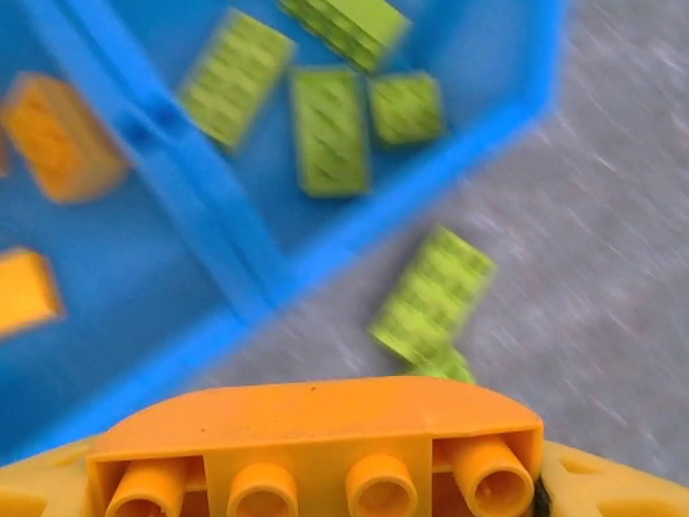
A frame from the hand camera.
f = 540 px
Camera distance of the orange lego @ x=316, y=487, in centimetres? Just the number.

7.2

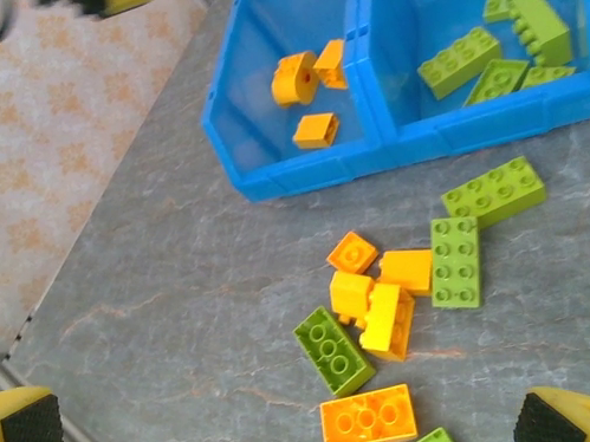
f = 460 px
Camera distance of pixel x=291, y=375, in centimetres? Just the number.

37.3

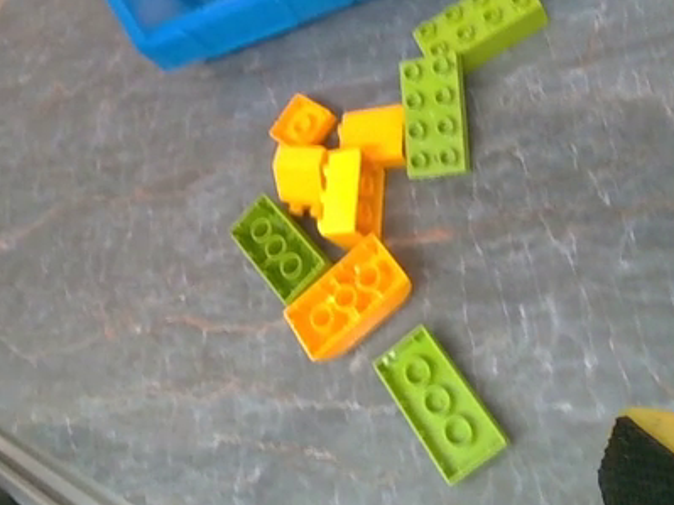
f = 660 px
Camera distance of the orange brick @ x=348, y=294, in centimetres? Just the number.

34.3

